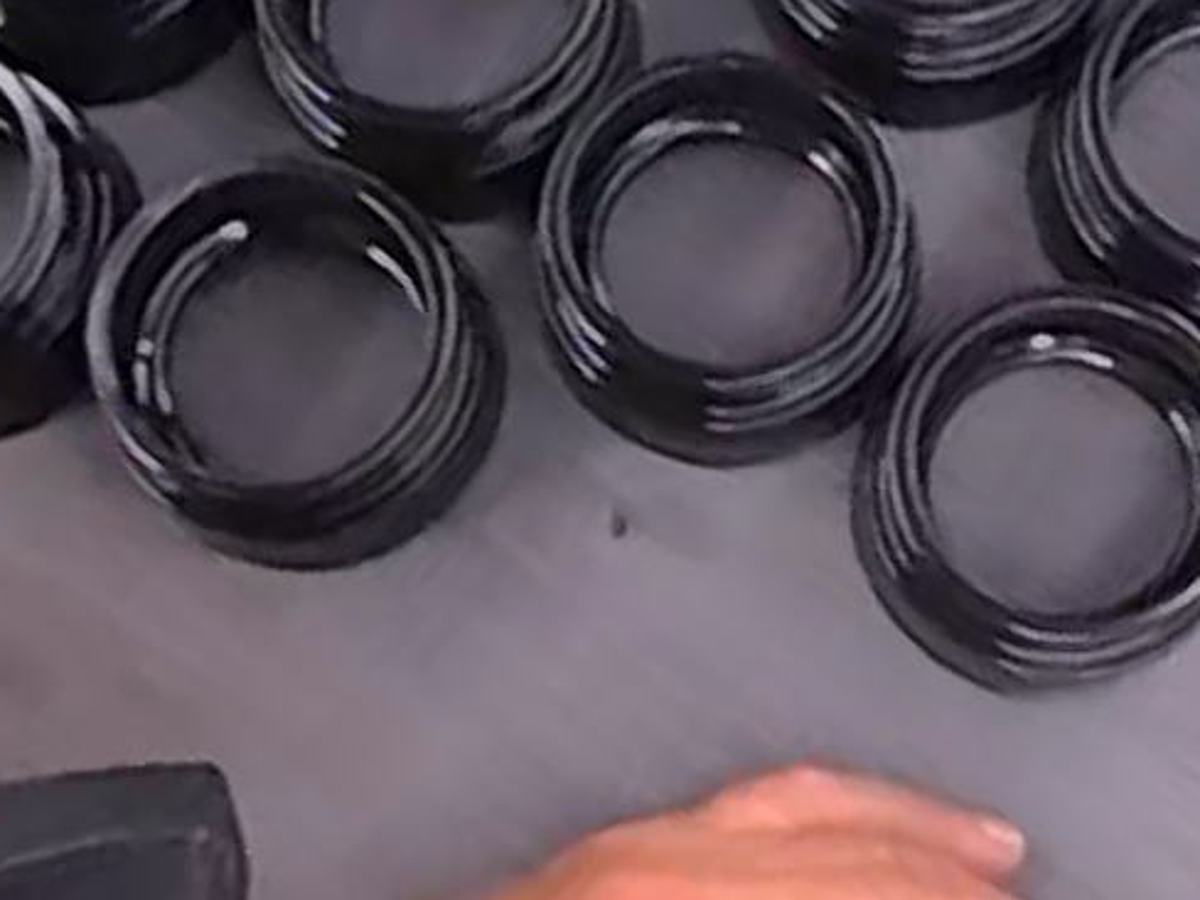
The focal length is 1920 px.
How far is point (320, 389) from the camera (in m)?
0.304
